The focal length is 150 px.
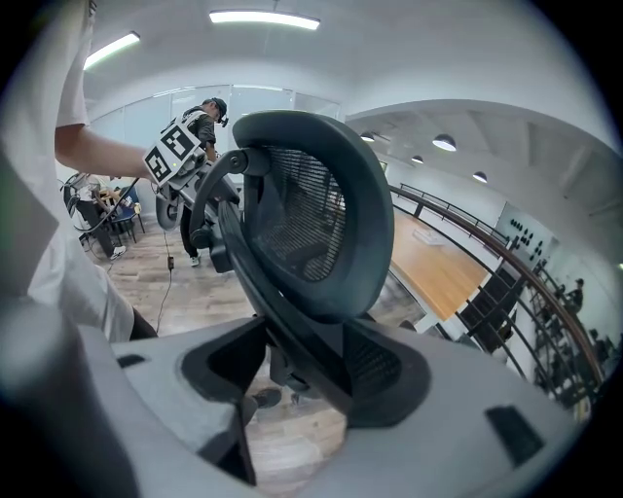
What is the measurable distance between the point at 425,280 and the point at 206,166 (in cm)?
90.1

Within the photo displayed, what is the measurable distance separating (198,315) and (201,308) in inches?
2.79

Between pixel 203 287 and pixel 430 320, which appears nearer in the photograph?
pixel 430 320

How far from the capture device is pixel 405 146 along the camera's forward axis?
438.4cm

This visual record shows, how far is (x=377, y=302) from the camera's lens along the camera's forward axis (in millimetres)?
1390

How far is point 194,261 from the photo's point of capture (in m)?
1.428

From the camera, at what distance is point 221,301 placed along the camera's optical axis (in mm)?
1168

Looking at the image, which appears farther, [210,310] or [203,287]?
[203,287]

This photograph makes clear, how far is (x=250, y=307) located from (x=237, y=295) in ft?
0.643

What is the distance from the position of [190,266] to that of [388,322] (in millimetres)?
2197

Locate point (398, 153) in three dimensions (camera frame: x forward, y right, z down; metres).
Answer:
(4.588, 3.705, -3.731)

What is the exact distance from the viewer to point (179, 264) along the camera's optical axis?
141.6 cm

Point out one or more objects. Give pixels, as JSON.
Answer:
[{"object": "mesh backrest", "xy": [311, 215]}]

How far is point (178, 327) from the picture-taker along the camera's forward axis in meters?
0.876

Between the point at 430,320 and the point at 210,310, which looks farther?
the point at 210,310

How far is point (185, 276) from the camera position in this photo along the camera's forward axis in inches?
51.02

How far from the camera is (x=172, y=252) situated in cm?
154.7

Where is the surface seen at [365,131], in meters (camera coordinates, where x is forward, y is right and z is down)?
(4.088, 2.119, -4.043)
